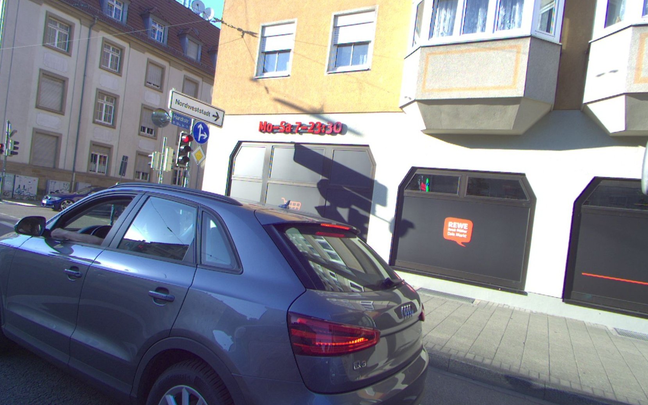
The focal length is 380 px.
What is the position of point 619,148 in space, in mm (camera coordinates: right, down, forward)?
(5683, -1004, 7605)

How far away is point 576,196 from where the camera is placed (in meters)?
7.83

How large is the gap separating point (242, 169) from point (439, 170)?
599 cm

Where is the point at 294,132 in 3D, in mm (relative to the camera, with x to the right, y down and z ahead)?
(-860, -1923, 11036)

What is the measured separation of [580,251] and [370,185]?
471 centimetres

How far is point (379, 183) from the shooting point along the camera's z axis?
9.79 meters

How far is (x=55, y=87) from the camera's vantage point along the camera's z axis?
23.5m

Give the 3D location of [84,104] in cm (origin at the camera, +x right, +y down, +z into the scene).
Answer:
(-1550, -607, 2476)

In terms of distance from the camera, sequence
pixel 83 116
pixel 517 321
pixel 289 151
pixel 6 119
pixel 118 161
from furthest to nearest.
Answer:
pixel 118 161 > pixel 83 116 > pixel 6 119 > pixel 289 151 > pixel 517 321

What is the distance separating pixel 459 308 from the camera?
24.3ft

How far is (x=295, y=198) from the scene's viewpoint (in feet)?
36.1

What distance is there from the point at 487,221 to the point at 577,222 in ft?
5.42

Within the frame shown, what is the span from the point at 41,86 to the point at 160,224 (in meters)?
26.3

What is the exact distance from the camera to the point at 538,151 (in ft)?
27.0

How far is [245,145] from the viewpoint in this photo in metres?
12.1

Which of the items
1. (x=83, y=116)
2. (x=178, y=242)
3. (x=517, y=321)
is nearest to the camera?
(x=178, y=242)

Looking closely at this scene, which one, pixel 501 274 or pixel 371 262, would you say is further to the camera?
pixel 501 274

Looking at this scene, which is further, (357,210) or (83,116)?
(83,116)

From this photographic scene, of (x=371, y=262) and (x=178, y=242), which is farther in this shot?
(x=178, y=242)

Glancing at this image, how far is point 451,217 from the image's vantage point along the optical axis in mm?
9001

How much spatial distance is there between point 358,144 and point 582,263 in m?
5.54

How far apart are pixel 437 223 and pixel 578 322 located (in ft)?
10.7

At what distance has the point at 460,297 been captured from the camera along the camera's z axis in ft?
28.1
